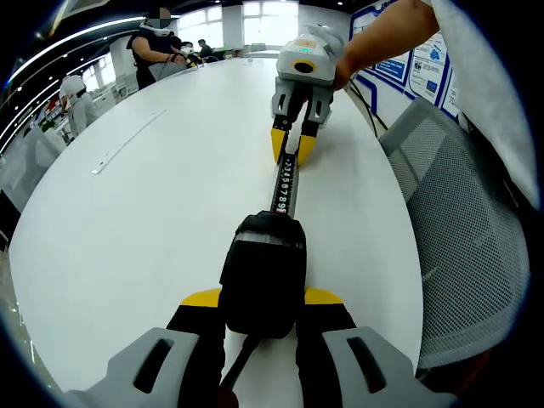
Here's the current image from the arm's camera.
Which is the closer of the two, the spot at x=412, y=151 or the spot at x=232, y=92? the spot at x=412, y=151
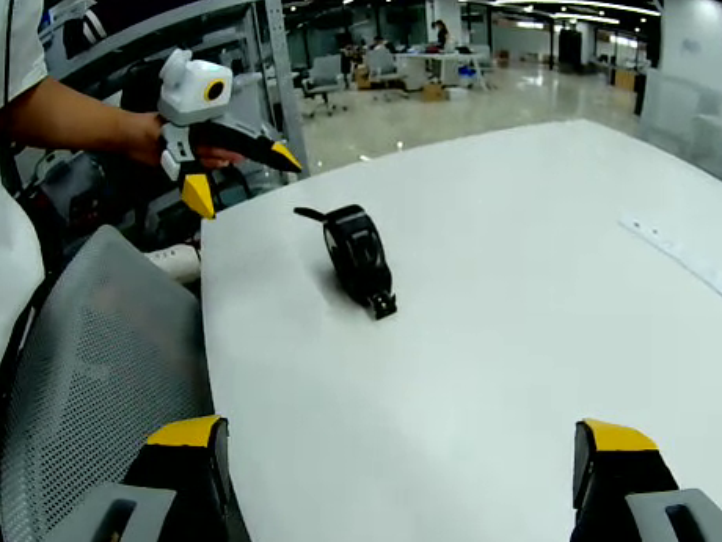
Which is the closer of the two, the spot at x=647, y=445 or the spot at x=681, y=194? the spot at x=647, y=445
